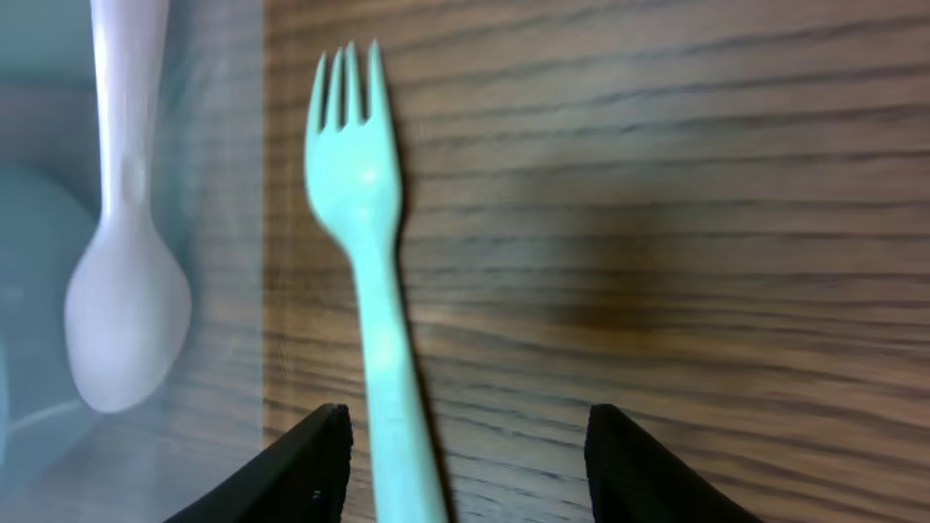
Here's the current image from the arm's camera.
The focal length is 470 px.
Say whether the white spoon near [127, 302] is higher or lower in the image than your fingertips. In the image, the white spoon near [127, 302] appears higher than the fingertips.
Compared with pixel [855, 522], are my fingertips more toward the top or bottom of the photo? The fingertips are closer to the top edge than pixel [855, 522].
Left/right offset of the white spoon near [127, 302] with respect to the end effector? It comes to 10.6 centimeters left.
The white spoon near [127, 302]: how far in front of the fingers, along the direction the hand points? That'd be 5.6 centimeters.
